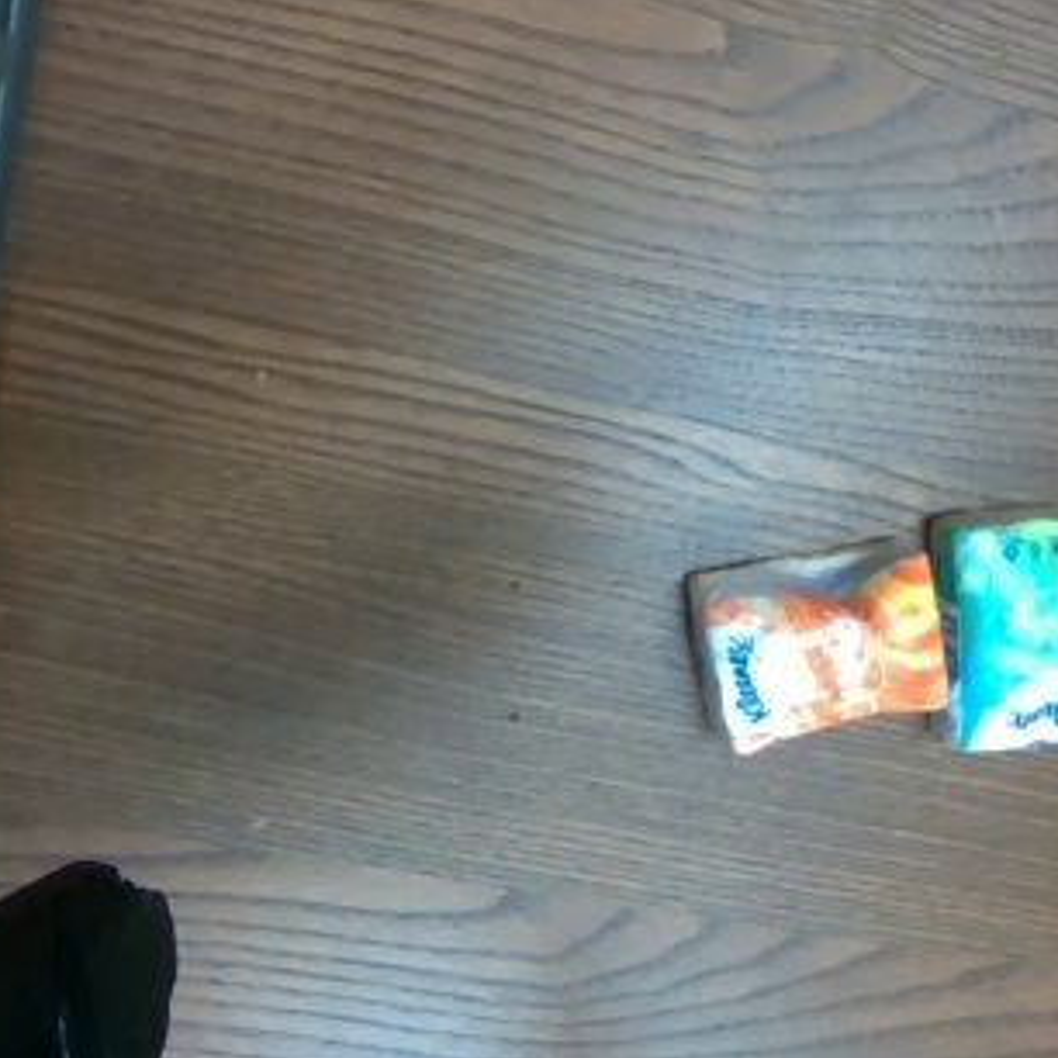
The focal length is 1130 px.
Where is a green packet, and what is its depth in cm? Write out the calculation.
Pixel: (1014, 554)
Edges: (1015, 510), (1024, 749)
Apparent size = sqrt((1024 - 1015)^2 + (749 - 510)^2) = 239 px
Actual size ≈ 7.6 cm
Distance = focal length * actual size / apparent size = 1130 * 7.6 / 239 = 35.9 cm
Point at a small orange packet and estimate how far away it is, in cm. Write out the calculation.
Pixel: (817, 624)
Edges: (701, 667), (939, 623)
Apparent size = sqrt((939 - 701)^2 + (667 - 623)^2) = 242 px
Actual size ≈ 7.5 cm
Distance = focal length * actual size / apparent size = 1130 * 7.5 / 242 = 35.0 cm
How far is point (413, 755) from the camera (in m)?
0.36
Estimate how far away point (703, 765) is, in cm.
37.4
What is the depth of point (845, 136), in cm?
35.4
